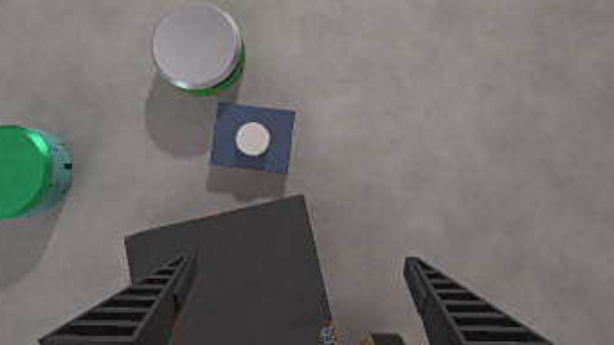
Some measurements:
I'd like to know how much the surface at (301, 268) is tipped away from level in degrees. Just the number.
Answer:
0
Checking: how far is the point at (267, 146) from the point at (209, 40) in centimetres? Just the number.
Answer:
11.2
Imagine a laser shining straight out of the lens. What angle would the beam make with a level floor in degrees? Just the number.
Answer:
88
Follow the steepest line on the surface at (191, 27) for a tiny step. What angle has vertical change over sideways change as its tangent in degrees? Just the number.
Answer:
0
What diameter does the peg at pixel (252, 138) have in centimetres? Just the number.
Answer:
3.1
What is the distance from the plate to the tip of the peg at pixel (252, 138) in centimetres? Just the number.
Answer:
1.0
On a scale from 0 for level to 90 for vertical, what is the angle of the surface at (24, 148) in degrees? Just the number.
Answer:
1
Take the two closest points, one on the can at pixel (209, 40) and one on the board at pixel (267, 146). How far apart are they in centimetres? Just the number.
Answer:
1.1
